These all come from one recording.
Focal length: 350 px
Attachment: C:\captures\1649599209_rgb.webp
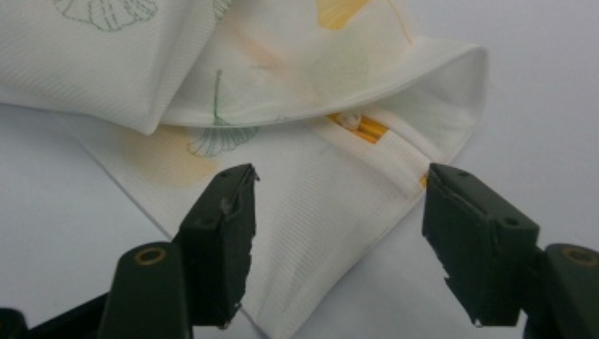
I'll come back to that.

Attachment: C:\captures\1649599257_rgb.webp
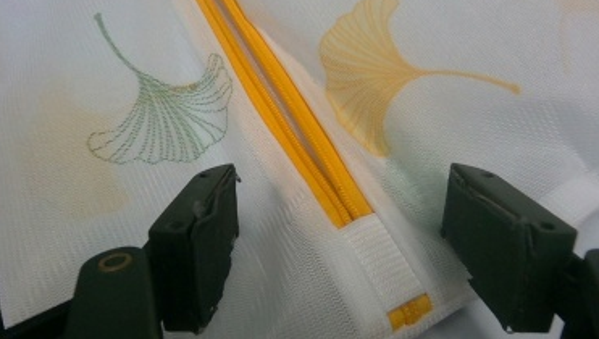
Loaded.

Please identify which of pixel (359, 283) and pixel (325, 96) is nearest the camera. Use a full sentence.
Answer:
Comparing pixel (359, 283) and pixel (325, 96), the smaller distance from the camera belongs to pixel (359, 283).
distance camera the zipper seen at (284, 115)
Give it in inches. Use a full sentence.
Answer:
The camera sees the zipper seen at (284, 115) at a depth of 4.7 inches.
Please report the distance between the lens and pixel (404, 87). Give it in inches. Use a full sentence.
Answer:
Pixel (404, 87) has a depth from the camera of 4.8 inches.
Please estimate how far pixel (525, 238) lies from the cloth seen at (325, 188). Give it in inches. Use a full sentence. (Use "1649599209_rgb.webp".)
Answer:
Pixel (525, 238) and the cloth seen at (325, 188) sit about 3.7 inches from each other.
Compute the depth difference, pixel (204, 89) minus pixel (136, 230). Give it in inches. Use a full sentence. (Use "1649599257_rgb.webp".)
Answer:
The front-to-back separation from pixel (136, 230) back to pixel (204, 89) is 1.2 inches.
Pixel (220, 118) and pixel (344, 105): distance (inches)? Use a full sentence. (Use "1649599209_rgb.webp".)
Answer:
In the real scene, pixel (220, 118) and pixel (344, 105) are separated by 2.4 inches, point to point.
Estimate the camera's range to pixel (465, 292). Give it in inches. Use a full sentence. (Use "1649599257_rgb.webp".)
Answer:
The camera is separated from pixel (465, 292) by 3.3 inches.
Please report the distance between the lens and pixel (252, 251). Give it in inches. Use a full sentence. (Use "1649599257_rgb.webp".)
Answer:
Pixel (252, 251) has a depth from the camera of 3.6 inches.
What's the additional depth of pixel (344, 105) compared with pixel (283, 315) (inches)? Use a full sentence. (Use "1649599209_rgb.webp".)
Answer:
The camera's distance to pixel (344, 105) is greater than its distance to pixel (283, 315) by 1.3 inches.
